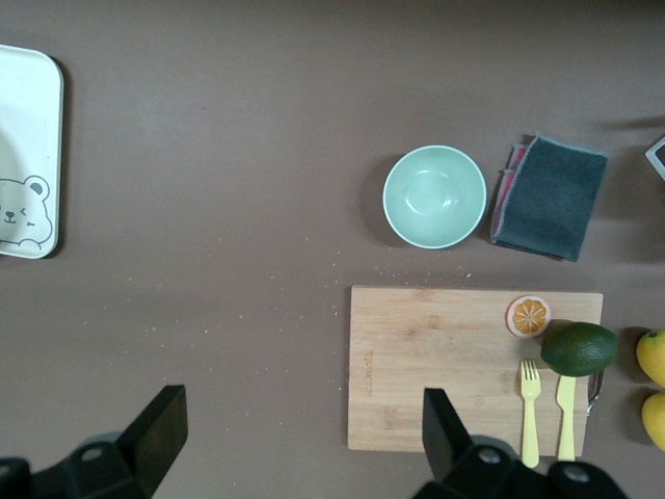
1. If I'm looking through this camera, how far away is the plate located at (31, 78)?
Approximately 50.5 centimetres.
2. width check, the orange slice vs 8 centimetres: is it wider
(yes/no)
No.
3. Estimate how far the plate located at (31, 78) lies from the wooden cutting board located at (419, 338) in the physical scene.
Approximately 59.8 centimetres.
